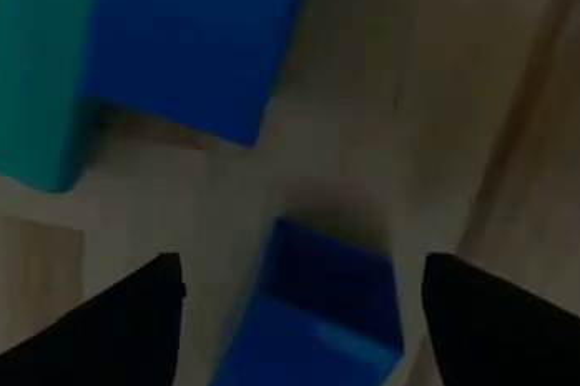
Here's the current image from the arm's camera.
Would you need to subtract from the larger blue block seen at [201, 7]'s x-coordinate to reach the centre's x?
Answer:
no
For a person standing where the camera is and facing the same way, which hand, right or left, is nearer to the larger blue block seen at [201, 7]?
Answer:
left
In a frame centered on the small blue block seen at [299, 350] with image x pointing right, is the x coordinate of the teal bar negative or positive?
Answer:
negative
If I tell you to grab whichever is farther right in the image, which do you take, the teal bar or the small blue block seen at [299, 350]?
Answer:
the small blue block
